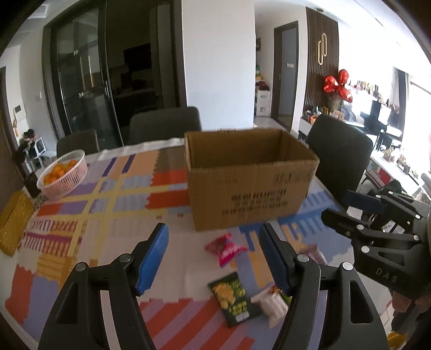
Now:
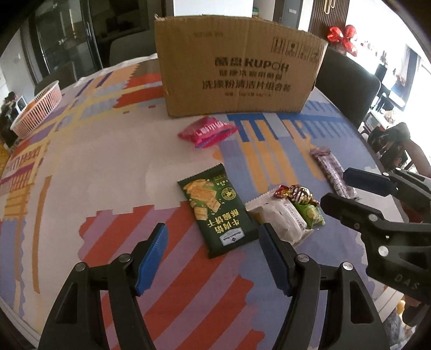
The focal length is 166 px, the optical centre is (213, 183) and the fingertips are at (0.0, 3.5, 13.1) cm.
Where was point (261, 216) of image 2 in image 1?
[260, 306]
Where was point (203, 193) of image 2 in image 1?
[225, 292]
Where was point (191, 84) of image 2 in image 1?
[214, 212]
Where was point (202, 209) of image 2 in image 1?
[224, 302]
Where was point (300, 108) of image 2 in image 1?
[296, 210]
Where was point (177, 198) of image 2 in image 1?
[208, 294]
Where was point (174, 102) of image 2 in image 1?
[201, 222]
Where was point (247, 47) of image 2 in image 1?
[255, 186]
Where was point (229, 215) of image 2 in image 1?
[241, 304]
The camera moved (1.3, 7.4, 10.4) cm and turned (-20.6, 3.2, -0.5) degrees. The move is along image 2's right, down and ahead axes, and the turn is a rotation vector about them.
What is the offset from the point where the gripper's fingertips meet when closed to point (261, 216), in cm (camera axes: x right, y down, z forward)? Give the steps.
Same point in image 1: (260, 306)
Lens distortion: too large to triangulate
Depth ~ 14.3 cm
Right of the camera ~ 4.3 cm
Down from the camera ~ 3.0 cm
From the fingertips = (right, down, depth) - fingertips = (4.3, 3.0, 14.3) - (0.0, 3.5, 13.1) = (4.3, -0.5, 1.2) cm
Would the fingertips close on that exact spot? maybe
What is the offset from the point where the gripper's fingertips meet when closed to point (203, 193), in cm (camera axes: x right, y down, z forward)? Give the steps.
Same point in image 1: (225, 292)
Lens distortion: too large to triangulate
Depth ~ 15.9 cm
Right of the camera = (x - centre x) * depth / focal length = (203 - 213) * 15.9 / 166 = -1.0 cm
Down from the camera = (y - centre y) * depth / focal length = (193 - 183) * 15.9 / 166 = 1.0 cm
From the fingertips = (right, down, depth) - fingertips = (-1.0, 1.0, 15.9) - (0.0, 3.5, 13.1) = (-1.0, -2.5, 2.8) cm
Would the fingertips close on that exact spot? no
